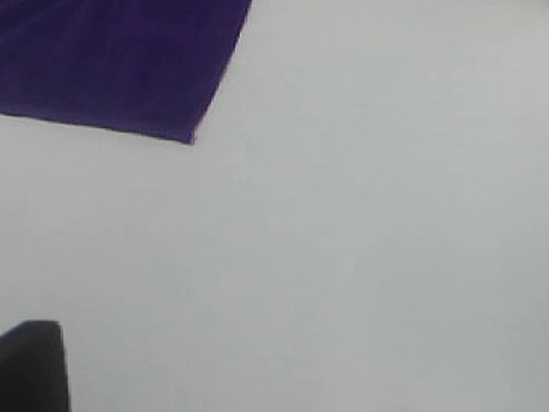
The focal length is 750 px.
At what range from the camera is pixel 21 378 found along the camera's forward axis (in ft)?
0.356

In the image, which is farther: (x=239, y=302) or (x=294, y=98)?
(x=294, y=98)

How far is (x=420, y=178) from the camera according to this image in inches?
15.73

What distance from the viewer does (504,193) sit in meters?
0.392

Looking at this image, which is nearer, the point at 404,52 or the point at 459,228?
the point at 459,228

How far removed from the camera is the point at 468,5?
46.4 cm

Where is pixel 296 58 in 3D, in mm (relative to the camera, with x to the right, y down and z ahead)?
(13, -88, 448)

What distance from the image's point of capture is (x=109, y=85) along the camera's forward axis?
0.443m

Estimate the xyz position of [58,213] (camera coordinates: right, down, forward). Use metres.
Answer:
(-0.110, 0.004, 0.402)

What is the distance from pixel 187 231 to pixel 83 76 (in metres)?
0.124

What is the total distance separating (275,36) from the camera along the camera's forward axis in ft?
1.499

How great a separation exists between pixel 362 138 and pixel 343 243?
0.221 feet

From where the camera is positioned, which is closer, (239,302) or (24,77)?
(239,302)

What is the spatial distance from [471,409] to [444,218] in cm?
9.9

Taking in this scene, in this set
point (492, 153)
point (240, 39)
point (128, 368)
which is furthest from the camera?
point (240, 39)

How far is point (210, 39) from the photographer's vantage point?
0.457 m

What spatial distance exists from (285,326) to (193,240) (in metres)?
0.067

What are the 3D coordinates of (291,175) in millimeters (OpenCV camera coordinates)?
(9, -16, 405)

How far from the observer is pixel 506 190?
1.288 feet

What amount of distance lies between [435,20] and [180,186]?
190mm

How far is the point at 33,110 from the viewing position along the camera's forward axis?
43.6cm

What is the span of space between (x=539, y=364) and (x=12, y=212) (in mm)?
272

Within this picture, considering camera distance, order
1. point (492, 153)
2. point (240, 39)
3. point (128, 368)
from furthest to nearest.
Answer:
point (240, 39) > point (492, 153) > point (128, 368)
